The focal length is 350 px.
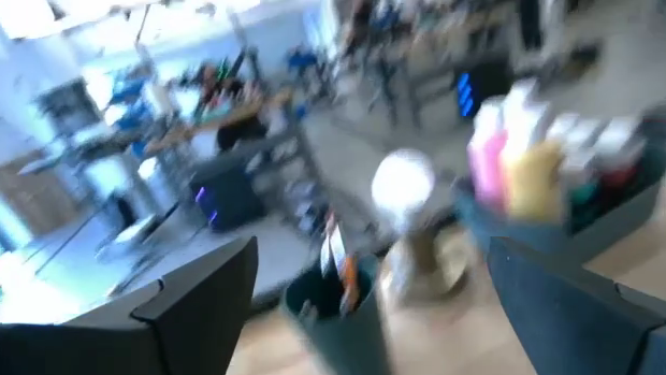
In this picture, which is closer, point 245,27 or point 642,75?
point 642,75

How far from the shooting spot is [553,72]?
354.6 centimetres

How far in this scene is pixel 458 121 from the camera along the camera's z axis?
11.376ft

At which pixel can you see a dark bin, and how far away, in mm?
[595, 211], 349 mm

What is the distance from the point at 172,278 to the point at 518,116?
326 millimetres

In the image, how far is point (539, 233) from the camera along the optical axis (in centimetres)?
31.3

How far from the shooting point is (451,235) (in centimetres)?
46.3

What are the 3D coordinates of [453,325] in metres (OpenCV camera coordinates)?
(0.119, 0.136, 0.337)

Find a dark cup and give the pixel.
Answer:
[333,307]

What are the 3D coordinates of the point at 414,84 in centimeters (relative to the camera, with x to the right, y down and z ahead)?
(80.4, -102.0, 343.3)

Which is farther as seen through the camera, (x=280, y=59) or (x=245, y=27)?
(x=280, y=59)

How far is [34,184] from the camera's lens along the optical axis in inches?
132.54

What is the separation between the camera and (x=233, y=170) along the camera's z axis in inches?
109.33

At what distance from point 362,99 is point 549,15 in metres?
2.242

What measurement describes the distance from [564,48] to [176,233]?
13.931 ft

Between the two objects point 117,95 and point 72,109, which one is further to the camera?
point 117,95

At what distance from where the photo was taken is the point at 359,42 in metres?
3.963

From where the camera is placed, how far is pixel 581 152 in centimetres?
35.8

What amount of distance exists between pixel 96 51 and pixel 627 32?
5.823 m
